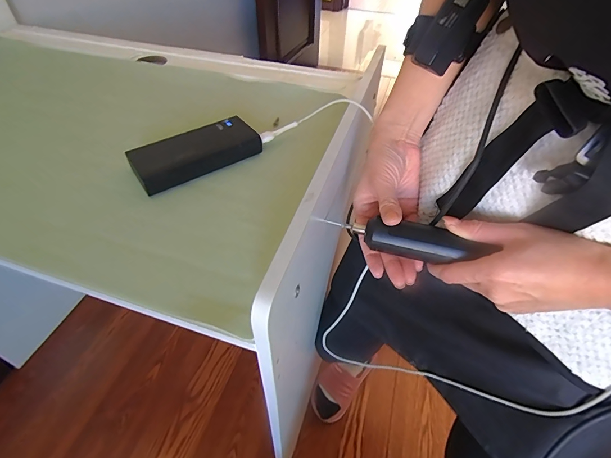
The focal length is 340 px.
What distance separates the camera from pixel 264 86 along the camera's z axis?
53.5 centimetres

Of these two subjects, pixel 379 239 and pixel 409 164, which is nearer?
pixel 379 239

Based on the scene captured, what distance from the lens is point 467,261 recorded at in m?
0.294

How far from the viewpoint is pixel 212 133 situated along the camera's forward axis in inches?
15.69

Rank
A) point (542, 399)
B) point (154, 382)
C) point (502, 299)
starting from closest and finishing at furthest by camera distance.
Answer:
1. point (502, 299)
2. point (542, 399)
3. point (154, 382)

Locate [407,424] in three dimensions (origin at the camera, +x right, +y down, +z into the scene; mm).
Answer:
(260, 498, 882)

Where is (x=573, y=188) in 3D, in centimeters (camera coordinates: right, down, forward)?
(18.0, -2.8, 22.8)

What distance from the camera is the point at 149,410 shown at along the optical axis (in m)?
0.876

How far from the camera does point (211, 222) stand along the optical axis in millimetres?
339

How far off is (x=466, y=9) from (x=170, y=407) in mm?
1017

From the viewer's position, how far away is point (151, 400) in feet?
2.927

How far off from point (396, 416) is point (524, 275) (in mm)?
774

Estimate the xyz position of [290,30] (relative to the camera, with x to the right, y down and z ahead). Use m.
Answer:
(-0.087, -1.119, 1.847)

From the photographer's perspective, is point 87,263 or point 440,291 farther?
point 440,291

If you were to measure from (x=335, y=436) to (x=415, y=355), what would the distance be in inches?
21.94

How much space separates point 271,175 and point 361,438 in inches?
30.35

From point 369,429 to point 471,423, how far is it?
1.830ft

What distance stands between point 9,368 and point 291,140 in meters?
1.067

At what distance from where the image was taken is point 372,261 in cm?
33.7

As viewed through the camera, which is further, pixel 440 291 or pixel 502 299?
pixel 440 291

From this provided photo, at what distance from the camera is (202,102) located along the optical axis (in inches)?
20.81

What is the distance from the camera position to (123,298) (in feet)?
0.900

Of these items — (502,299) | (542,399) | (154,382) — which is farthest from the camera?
(154,382)
